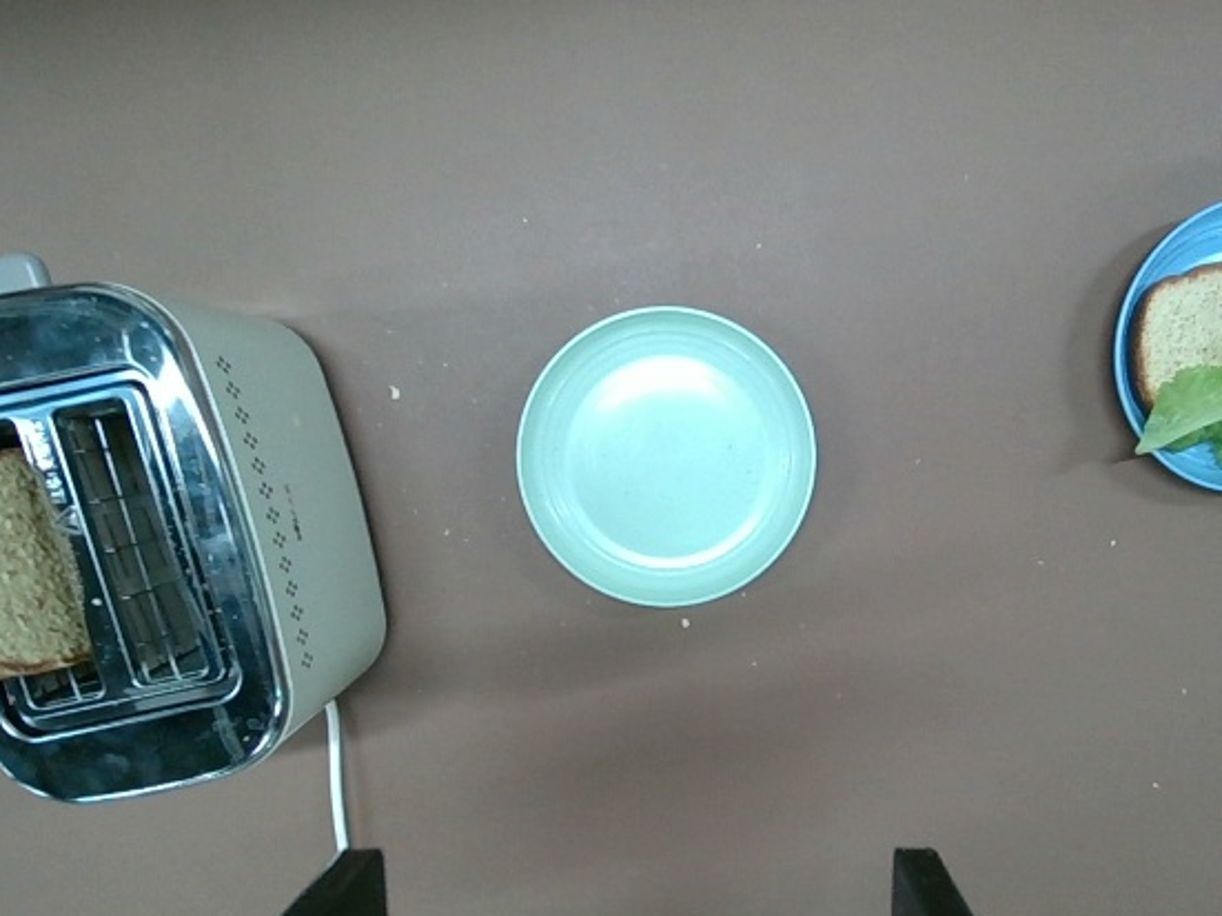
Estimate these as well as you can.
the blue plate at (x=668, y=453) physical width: 198 mm.
